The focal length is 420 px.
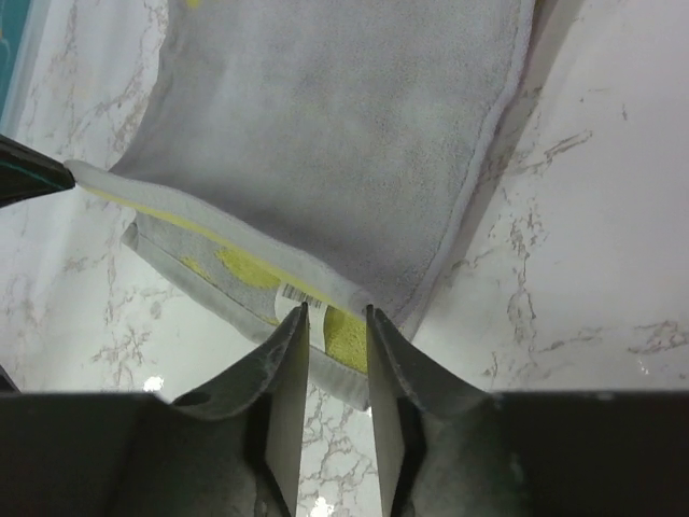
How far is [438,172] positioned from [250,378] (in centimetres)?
14.5

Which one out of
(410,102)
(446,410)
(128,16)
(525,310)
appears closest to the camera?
(446,410)

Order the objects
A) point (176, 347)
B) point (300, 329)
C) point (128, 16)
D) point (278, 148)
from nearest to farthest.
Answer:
point (300, 329) < point (278, 148) < point (176, 347) < point (128, 16)

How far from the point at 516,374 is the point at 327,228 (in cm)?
12.0

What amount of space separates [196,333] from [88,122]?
0.234 m

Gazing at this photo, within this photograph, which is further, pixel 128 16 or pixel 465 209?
pixel 128 16

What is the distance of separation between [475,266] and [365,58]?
0.125 m

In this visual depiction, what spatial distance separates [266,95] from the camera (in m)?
0.261

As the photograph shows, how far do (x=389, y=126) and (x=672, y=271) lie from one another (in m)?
0.135

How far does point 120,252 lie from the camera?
1.106ft

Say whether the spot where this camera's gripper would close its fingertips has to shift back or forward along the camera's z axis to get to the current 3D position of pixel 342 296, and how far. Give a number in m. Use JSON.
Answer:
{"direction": "forward", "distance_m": 0.044}

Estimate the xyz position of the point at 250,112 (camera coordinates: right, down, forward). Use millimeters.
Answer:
(-59, -94, 268)

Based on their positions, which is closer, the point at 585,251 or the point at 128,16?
the point at 585,251

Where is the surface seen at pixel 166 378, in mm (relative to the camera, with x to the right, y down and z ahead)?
(-126, 85, 298)

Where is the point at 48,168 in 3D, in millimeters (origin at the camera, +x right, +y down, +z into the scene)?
(-186, -58, 264)

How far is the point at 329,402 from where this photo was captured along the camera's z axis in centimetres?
22.7

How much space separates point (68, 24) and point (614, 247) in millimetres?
496

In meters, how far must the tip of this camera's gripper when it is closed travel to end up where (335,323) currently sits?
0.076

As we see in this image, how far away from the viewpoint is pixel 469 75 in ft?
0.635

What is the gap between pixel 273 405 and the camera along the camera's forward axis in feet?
0.264

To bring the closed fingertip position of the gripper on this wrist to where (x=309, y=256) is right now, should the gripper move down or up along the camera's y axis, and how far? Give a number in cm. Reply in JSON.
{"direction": "up", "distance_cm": 2.2}

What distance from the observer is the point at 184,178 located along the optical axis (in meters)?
0.294

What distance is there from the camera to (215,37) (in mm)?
287

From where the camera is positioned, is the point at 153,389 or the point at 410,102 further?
the point at 153,389

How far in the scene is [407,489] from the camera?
7.1cm

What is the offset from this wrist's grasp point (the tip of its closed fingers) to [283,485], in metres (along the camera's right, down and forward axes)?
(-0.011, 0.030, -0.055)

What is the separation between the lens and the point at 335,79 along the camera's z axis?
9.15 inches
